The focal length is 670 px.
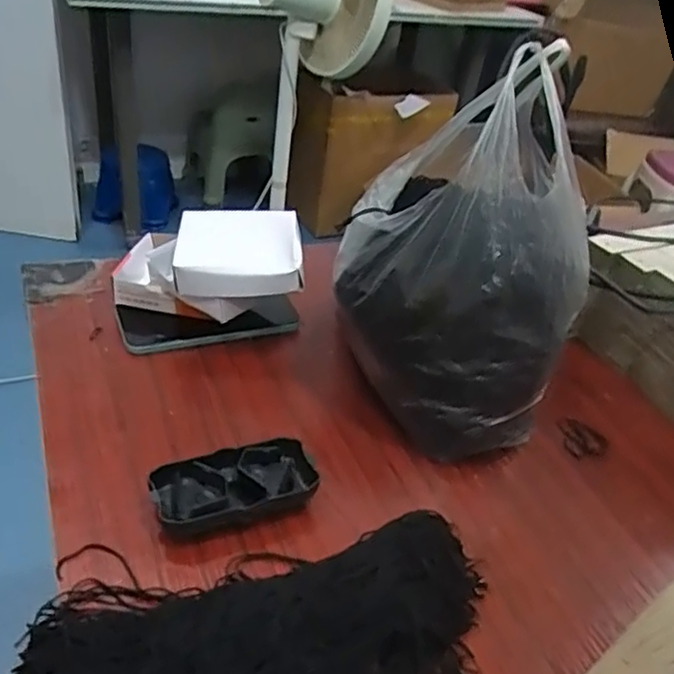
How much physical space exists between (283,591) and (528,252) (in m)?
0.274

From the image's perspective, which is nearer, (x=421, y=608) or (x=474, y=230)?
(x=421, y=608)

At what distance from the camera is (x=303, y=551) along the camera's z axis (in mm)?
444

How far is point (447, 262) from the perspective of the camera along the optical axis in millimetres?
462

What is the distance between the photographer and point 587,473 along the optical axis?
546 mm

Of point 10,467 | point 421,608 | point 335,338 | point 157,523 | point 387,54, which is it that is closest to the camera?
point 421,608

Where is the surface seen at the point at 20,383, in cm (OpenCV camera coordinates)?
(-71.6, 10.6, 149.1)

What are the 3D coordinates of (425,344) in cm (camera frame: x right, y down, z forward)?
(6.4, 0.6, 48.1)

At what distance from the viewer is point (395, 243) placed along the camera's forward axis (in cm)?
48.0

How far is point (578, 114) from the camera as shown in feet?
7.933

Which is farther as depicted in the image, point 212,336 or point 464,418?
point 212,336

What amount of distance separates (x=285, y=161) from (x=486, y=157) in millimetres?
1279

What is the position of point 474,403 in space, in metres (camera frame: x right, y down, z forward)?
(0.101, 0.049, 0.493)

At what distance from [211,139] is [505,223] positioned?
1.861 meters

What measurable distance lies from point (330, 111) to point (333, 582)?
5.996 feet

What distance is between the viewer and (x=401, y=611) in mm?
379

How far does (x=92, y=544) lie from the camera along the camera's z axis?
1.376 feet

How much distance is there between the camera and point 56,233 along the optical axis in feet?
6.921

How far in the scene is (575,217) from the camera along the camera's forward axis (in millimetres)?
469

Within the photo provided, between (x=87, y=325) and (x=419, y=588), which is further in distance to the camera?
(x=87, y=325)

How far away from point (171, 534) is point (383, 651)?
0.509ft

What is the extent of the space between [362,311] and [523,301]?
0.116 metres

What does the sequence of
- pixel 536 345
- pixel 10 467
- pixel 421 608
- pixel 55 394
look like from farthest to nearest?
pixel 10 467
pixel 55 394
pixel 536 345
pixel 421 608
